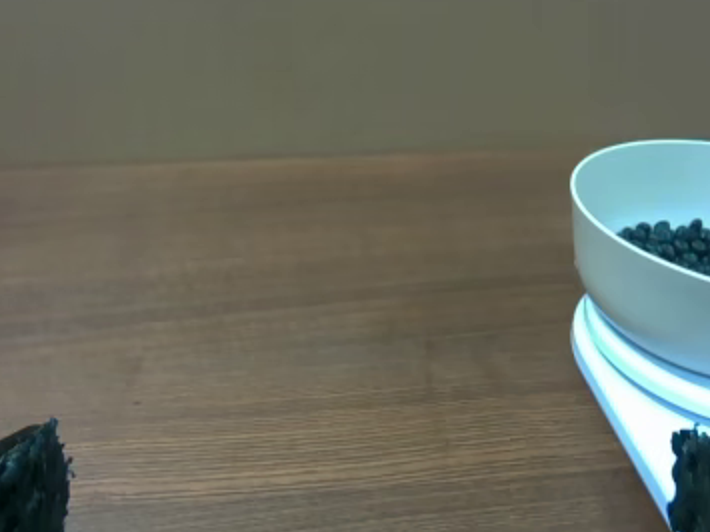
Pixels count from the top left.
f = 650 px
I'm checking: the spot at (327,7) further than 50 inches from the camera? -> No
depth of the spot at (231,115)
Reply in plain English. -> Depth: 23.5 inches.
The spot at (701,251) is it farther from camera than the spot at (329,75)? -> No
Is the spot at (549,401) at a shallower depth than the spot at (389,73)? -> Yes
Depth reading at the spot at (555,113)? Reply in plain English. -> Maybe 24.2 inches.
